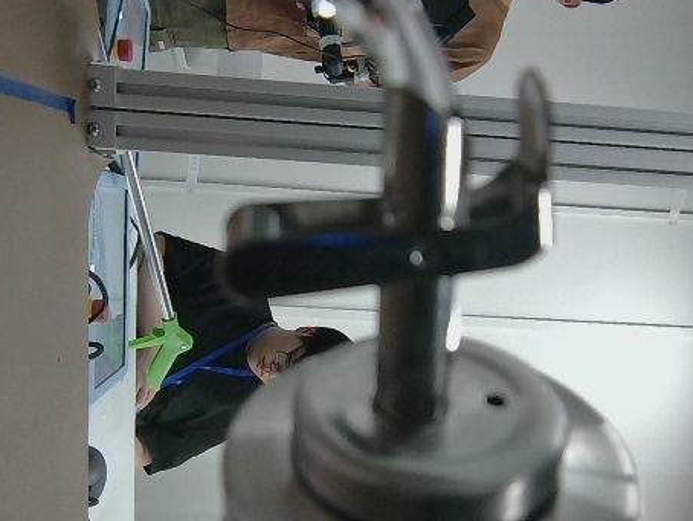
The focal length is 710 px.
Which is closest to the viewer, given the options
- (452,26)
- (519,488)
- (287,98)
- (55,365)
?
(519,488)

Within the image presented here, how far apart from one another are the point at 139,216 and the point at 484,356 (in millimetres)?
892

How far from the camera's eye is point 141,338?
1.151m

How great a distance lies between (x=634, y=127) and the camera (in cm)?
58.7

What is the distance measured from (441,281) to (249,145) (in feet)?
1.390

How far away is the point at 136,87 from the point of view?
54.1cm

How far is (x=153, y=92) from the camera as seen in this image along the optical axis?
542mm

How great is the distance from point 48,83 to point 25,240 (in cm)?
10.9

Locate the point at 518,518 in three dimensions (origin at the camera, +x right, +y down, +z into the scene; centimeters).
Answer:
(3.4, 5.1, 13.9)

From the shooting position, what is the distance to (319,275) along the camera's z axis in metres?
0.158

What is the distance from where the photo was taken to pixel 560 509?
14.4 cm

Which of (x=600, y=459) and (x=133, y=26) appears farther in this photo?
(x=133, y=26)

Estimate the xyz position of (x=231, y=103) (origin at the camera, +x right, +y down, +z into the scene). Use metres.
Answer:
(-0.089, -0.121, 0.548)

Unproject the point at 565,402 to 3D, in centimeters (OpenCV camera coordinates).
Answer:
(5.2, 3.4, 16.9)

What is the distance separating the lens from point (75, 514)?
1.892 feet

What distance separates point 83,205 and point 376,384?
46.0cm

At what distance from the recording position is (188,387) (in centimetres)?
162.8

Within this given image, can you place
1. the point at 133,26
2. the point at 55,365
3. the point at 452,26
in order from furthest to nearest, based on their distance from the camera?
the point at 452,26 → the point at 133,26 → the point at 55,365

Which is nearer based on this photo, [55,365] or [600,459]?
[600,459]

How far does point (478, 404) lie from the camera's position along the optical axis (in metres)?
0.159

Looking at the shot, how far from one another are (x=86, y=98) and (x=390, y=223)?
450 millimetres

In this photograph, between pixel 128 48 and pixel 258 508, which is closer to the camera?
pixel 258 508

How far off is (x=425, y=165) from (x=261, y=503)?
79 mm
